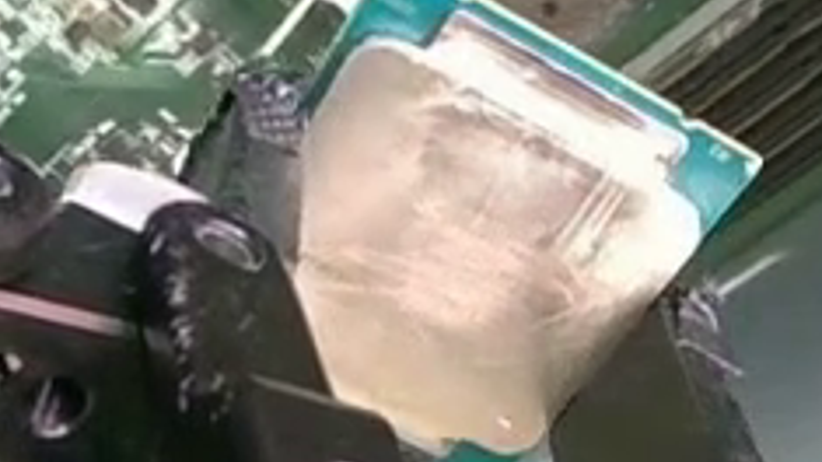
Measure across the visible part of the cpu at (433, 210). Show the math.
Physical size ≈ 4.0 cm
Endpoints: (305, 137), (630, 324)
Apparent size = √((630 − 305)² + (324 − 137)²) = 375 px
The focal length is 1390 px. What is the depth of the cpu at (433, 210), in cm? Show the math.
Distance from the camera = focal length × physical size / apparent size = 1390 × 4.0 / 375 = 14.8 cm
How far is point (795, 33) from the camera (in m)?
0.299
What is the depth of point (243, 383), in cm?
9.5
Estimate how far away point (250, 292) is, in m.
0.109
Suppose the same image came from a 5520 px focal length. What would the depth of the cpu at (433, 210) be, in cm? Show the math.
Distance from the camera = focal length × physical size / apparent size = 5520 × 4.0 / 375 = 58.9 cm
